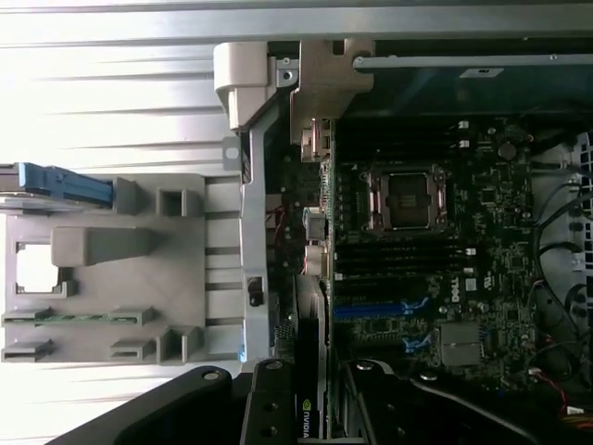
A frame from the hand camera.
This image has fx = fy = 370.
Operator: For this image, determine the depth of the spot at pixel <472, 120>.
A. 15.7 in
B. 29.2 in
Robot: A.
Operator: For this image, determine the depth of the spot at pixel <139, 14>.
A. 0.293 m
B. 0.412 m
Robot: B.
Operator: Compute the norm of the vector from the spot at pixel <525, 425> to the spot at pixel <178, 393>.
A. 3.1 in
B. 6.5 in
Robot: A.
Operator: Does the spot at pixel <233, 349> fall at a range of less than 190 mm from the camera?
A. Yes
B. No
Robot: B.
